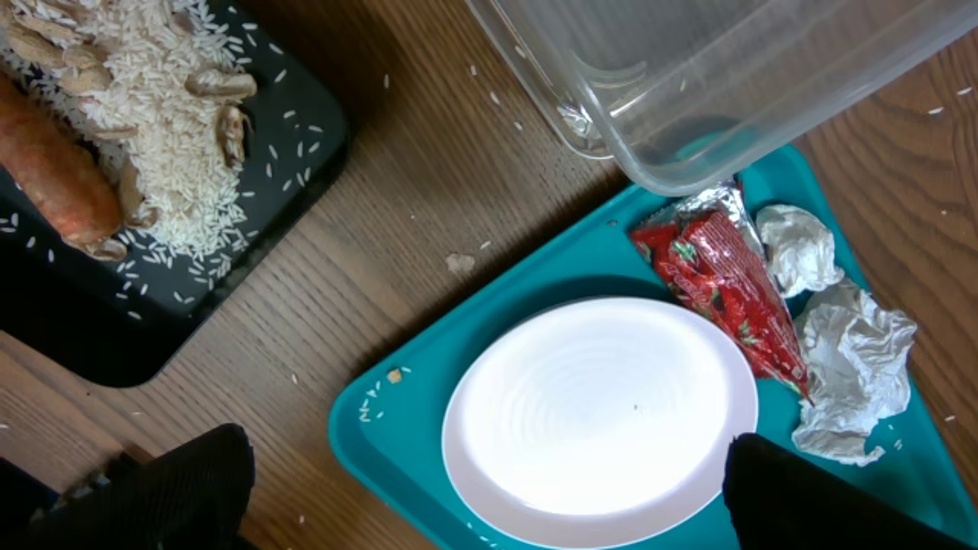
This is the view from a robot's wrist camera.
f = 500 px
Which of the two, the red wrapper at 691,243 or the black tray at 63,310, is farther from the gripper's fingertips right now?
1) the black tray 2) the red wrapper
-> 1)
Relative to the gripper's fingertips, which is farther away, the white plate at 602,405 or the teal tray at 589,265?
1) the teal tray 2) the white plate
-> 2)
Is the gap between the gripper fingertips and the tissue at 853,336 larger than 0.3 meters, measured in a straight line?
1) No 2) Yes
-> 1)
